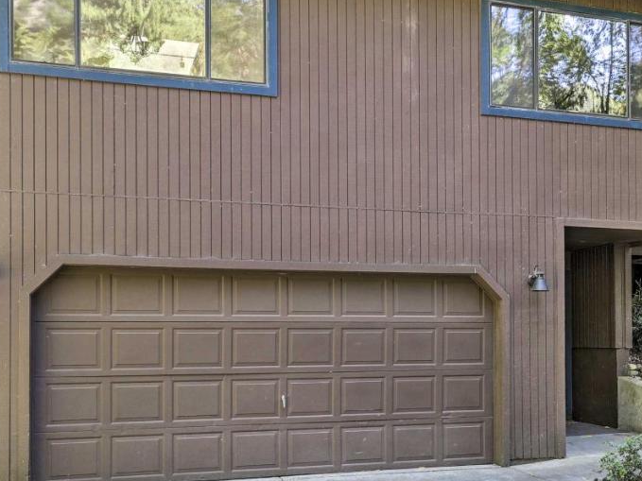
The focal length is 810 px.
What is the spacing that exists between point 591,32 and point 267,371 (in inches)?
195

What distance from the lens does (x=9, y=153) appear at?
7064 mm

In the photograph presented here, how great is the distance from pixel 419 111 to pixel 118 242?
311 centimetres

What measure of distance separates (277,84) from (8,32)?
90.0 inches

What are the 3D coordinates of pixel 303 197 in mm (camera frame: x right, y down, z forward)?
(-160, -411, 7696)

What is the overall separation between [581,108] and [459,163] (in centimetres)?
159

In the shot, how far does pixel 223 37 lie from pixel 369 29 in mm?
1417

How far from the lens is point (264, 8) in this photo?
7.68m

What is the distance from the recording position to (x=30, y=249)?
709 cm

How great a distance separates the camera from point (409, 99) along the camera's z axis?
26.3 feet

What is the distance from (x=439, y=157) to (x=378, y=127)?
27.1 inches

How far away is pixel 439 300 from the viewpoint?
8.20 meters

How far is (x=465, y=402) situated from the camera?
8.15 meters

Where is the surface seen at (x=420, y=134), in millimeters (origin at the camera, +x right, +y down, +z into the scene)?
(993, -1057, 8017)

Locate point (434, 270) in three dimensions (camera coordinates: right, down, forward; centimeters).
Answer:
(114, 30, 802)

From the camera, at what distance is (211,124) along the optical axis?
24.6 feet

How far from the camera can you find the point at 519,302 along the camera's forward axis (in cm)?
823

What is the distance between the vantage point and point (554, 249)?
8.34 metres
